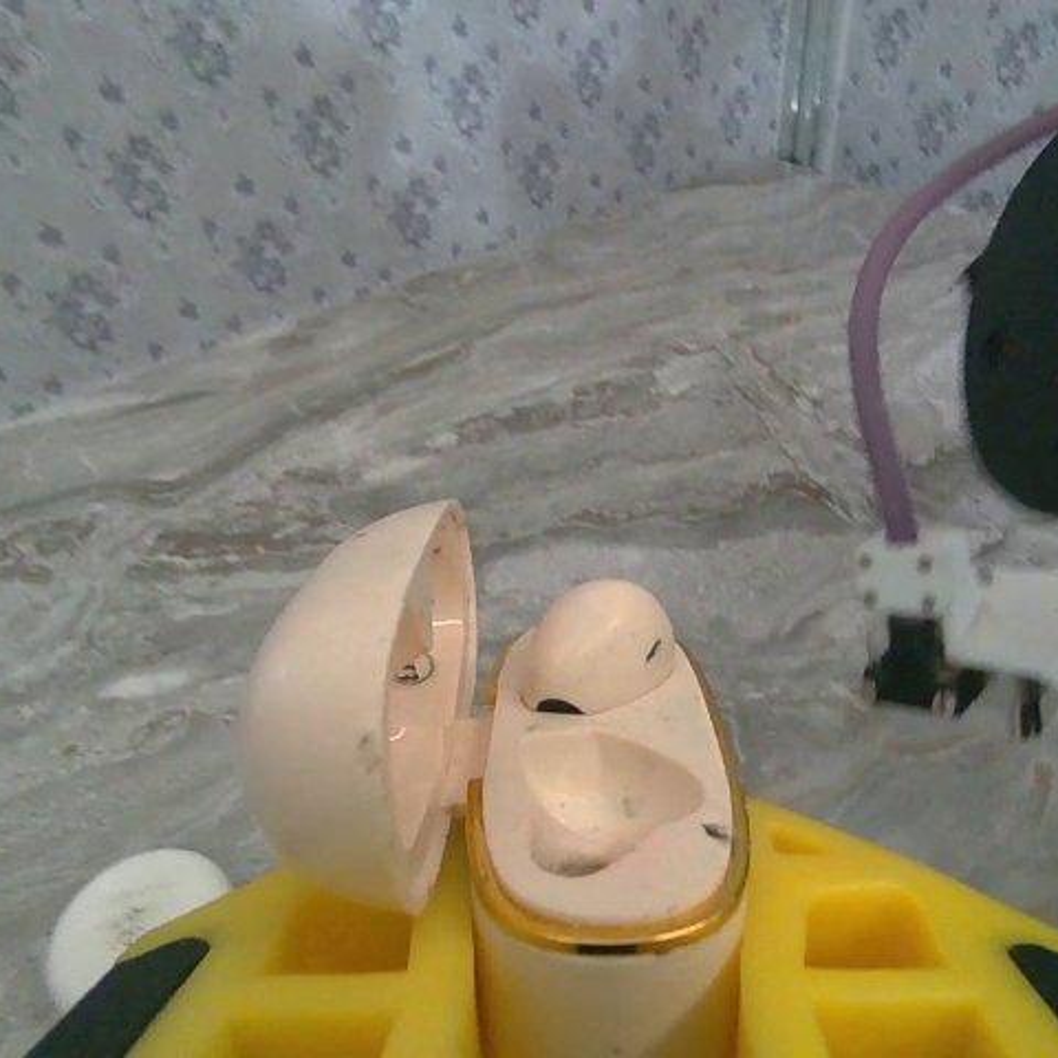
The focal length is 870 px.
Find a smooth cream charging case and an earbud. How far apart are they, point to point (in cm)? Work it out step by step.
Smooth cream charging case: pixel (594, 787), depth ≈ 7.2 cm
Earbud: pixel (605, 640), depth ≈ 8.4 cm
Difference in the image plane ≈ 1.1 cm
Depth difference = 8.4 - 7.2 = 1.2 cm
Distance = √(difference in the image plane² + depth difference²) = √(1.1² + 1.2²) = 1.6 cm
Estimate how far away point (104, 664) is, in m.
0.338
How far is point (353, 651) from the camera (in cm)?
6.1
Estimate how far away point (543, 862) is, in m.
0.064
